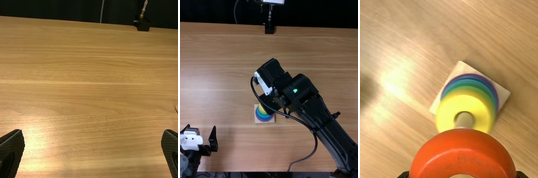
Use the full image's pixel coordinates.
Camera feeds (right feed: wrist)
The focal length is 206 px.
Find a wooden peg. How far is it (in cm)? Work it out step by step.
Position in the image: (464, 120)
Endpoints: (455, 119), (475, 120)
Size in pixels = √((475 - 455)² + (120 - 119)²) = 20 px
Real size ≈ 1.6 cm
Distance = focal length · real size / size in pixels = 206 · 1.6 / 20 = 16.5 cm
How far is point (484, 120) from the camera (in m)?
0.166
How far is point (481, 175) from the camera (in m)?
0.082
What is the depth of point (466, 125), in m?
0.155
